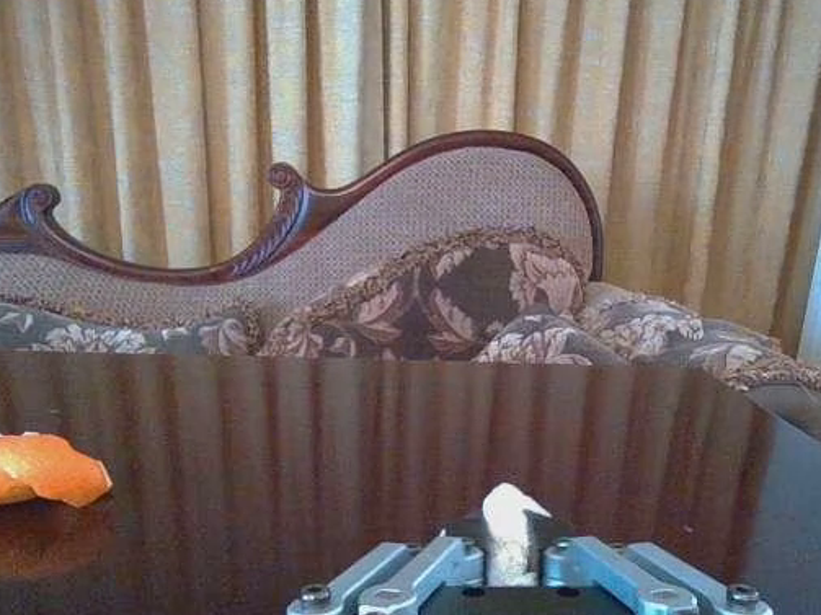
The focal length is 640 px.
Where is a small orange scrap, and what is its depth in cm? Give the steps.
Position in the image: (4, 468)
Edge pixels: (35, 496), (36, 432)
Size in the image = sqrt((36 - 35)^2 + (496 - 432)^2) = 64 px
Physical size ≈ 2.5 cm
Depth = focal length * physical size / size in the image = 640 * 2.5 / 64 = 25.0 cm
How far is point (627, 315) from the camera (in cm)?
128.3
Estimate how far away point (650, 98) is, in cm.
209.8
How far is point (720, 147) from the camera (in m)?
2.134
